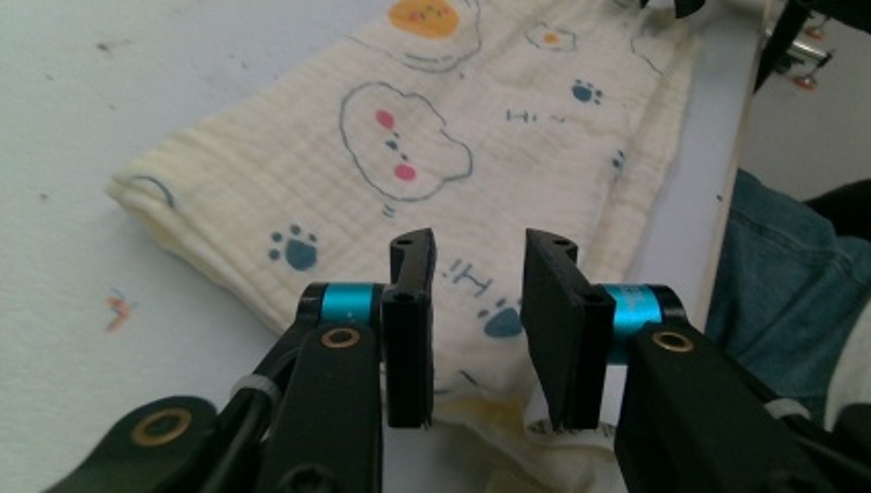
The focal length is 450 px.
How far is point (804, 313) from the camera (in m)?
0.264
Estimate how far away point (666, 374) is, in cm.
6.3
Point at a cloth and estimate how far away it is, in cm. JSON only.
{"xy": [475, 124], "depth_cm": 19.6}
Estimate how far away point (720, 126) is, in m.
0.228
